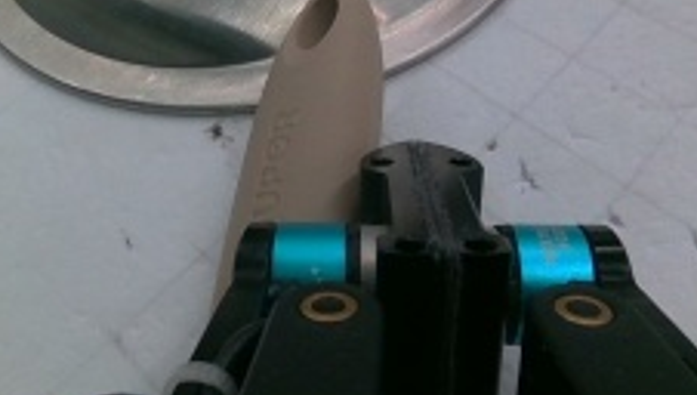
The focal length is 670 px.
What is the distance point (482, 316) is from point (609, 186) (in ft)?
0.203

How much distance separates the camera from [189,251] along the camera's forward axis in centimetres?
12.0

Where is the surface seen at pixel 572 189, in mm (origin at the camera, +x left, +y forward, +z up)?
(-41, 121, 2)

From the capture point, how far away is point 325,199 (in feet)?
0.305

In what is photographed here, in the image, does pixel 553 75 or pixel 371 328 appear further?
pixel 553 75

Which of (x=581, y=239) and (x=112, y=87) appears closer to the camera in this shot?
(x=581, y=239)

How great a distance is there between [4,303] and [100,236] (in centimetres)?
1.9

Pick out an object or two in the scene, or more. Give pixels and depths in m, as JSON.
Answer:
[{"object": "tan handle", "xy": [313, 115], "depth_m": 0.100}]

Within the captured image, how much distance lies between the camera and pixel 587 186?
0.398 feet

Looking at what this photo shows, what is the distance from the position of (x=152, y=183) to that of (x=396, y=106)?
0.050 m

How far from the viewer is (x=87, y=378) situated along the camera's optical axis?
0.109 metres

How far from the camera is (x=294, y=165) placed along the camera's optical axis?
0.096m

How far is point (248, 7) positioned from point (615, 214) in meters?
0.087

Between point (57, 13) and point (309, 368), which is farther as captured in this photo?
point (57, 13)

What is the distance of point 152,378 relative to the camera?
10.9 cm

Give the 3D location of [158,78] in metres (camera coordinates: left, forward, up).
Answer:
(0.039, 0.136, 0.025)

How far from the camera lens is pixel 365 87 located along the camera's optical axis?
0.103m

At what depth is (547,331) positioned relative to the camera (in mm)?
64
